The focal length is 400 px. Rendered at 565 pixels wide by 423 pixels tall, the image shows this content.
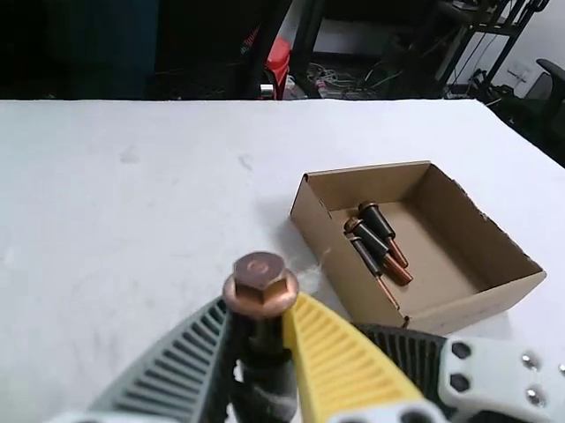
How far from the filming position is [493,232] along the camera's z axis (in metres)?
0.37

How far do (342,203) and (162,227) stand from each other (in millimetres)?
171

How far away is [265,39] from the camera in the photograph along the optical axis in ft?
2.48

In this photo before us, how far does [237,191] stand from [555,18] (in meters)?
2.71

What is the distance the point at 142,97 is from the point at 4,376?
373mm

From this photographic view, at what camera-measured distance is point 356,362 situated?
0.293 feet

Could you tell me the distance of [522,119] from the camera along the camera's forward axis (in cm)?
159.5

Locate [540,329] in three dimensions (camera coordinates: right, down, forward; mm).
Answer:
(222, 100, 346)

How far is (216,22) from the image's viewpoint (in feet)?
2.14

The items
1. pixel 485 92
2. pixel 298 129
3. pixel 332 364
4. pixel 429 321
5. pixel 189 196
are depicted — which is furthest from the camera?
pixel 485 92

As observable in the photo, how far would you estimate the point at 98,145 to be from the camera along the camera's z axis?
396mm

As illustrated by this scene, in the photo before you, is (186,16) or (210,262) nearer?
(210,262)

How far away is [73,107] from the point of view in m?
0.43

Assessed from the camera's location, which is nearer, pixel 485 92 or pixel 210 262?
pixel 210 262

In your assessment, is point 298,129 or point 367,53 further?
point 367,53

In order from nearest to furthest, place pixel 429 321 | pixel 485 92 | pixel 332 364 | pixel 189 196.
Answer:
pixel 332 364 < pixel 429 321 < pixel 189 196 < pixel 485 92

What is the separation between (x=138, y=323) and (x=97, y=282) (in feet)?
0.15

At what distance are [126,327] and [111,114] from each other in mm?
268

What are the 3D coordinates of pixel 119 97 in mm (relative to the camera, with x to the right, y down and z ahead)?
(-202, -143, 492)

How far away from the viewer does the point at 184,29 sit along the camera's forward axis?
62.5 cm

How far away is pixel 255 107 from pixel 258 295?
0.44 metres

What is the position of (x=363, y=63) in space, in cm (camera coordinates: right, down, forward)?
(55.5, -105.5, 280.0)

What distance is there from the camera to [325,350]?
0.306ft
